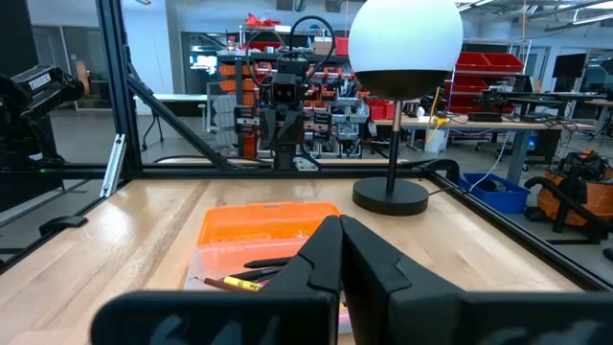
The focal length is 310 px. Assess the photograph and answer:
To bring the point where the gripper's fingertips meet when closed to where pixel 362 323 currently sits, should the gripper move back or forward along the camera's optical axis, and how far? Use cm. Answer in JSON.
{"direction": "back", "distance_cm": 3.4}

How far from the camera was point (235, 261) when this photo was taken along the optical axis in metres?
0.394

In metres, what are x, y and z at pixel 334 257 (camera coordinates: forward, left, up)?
(0.073, -0.006, -0.020)

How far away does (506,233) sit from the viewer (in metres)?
0.521

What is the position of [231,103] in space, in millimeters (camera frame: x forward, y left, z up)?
(2565, 634, 580)

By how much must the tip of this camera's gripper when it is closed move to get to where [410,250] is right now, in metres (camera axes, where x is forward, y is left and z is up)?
(0.355, -0.144, -0.097)

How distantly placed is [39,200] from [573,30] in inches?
266.08

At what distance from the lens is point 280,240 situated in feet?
1.417

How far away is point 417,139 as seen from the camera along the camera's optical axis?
371.2cm

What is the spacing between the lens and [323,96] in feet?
7.476

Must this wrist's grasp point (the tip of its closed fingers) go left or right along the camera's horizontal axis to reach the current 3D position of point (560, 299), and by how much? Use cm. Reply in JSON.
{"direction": "right", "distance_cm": 1.8}

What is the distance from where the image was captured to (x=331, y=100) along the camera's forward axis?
228.1 cm

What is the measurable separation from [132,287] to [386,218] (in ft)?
1.340

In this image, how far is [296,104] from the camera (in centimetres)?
58.9

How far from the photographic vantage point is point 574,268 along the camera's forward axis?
16.18 inches

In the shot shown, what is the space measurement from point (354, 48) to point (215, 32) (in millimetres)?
4659

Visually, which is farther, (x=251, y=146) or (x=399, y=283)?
(x=251, y=146)

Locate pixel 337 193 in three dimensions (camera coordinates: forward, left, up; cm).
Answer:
(67.7, -6.5, -4.2)

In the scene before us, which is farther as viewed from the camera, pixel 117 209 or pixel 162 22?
pixel 162 22

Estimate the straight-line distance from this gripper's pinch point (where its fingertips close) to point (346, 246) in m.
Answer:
0.026

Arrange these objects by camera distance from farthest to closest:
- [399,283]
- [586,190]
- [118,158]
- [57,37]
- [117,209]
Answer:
[57,37] > [586,190] > [118,158] > [117,209] > [399,283]

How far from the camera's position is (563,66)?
3636 millimetres

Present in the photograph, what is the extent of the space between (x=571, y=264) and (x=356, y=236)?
19.34 inches

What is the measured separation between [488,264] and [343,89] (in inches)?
77.71

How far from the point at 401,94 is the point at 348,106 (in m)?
1.783

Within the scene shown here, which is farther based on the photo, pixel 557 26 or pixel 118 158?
pixel 557 26

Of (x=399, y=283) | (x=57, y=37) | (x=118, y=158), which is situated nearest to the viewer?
(x=399, y=283)
